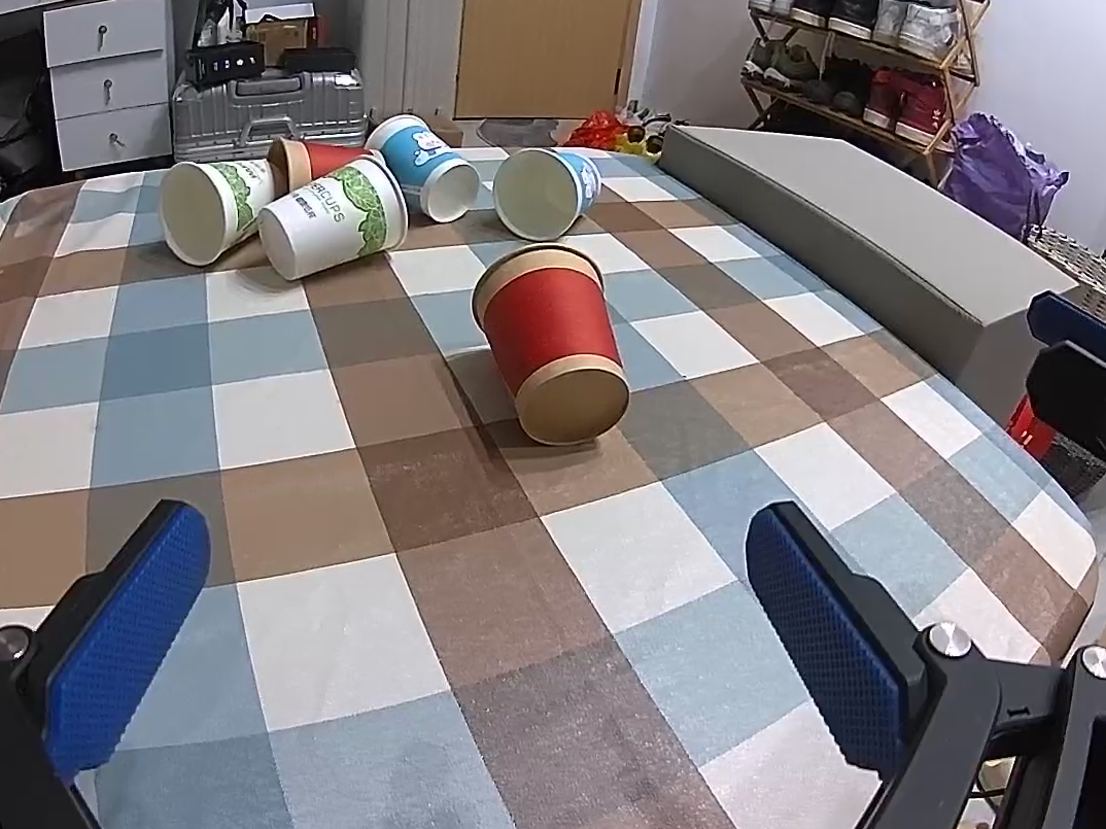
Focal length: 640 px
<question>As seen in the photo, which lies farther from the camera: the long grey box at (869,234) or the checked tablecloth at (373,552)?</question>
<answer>long grey box</answer>
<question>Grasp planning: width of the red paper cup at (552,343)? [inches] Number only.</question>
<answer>2.2</answer>
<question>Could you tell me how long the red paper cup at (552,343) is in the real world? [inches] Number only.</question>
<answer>3.9</answer>
